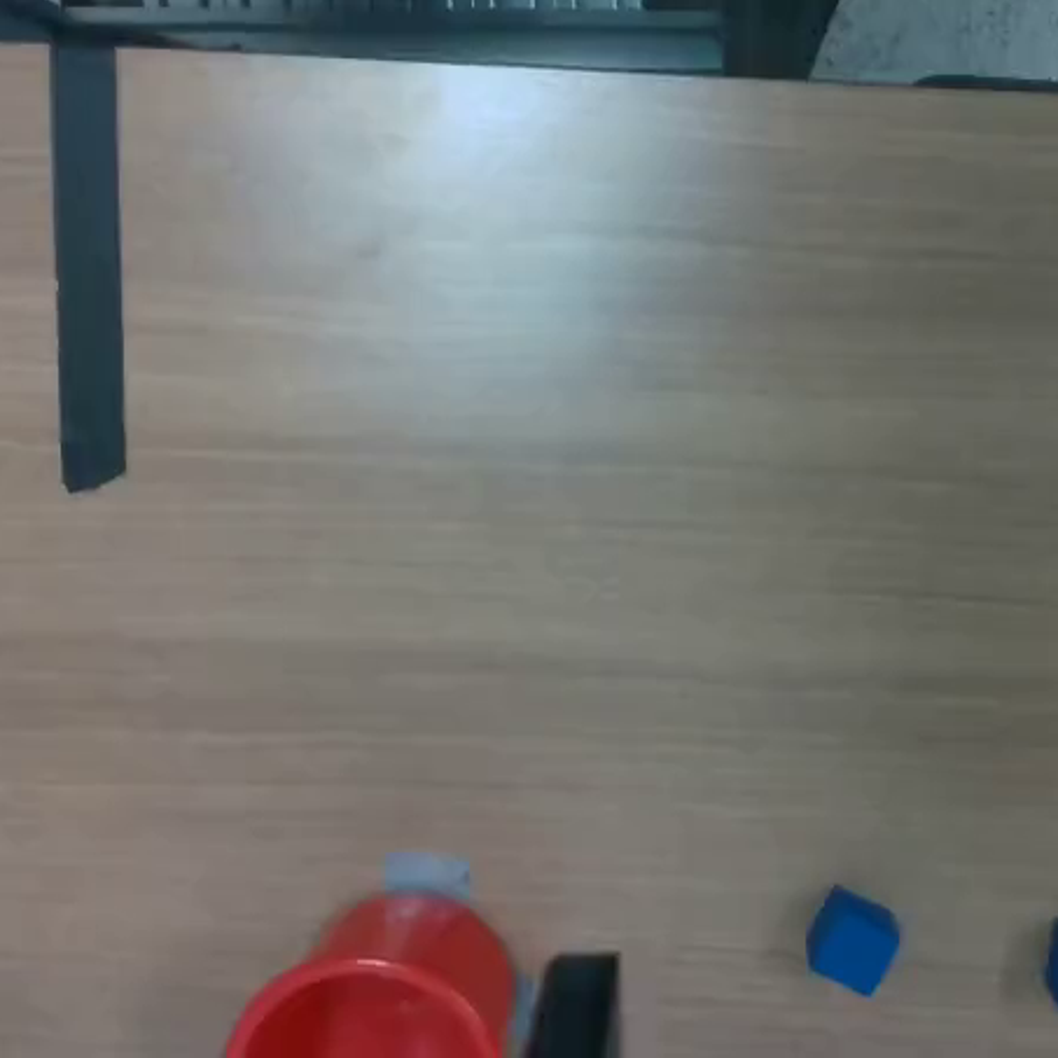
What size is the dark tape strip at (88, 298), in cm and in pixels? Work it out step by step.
Actual size ≈ 15.4 cm
Edges: (82, 44), (93, 486)
Apparent size = sqrt((93 - 82)^2 + (486 - 44)^2) = 442 px
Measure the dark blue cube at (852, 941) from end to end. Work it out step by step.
Actual size ≈ 3.1 cm
Edges: (834, 979), (872, 901)
Apparent size = sqrt((872 - 834)^2 + (979 - 901)^2) = 87 px
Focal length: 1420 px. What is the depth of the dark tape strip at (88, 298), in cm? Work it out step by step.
Distance = focal length * actual size / apparent size = 1420 * 15.4 / 442 = 49.5 cm
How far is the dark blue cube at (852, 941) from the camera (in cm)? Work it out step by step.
Distance = focal length * actual size / apparent size = 1420 * 3.1 / 87 = 50.6 cm
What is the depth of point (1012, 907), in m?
0.548
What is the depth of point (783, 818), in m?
0.542
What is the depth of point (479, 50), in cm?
103.0
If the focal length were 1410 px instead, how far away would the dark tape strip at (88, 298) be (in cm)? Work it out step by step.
Distance = focal length * actual size / apparent size = 1410 * 15.4 / 442 = 49.1 cm
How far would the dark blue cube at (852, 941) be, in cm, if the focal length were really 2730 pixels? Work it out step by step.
Distance = focal length * actual size / apparent size = 2730 * 3.1 / 87 = 97.3 cm
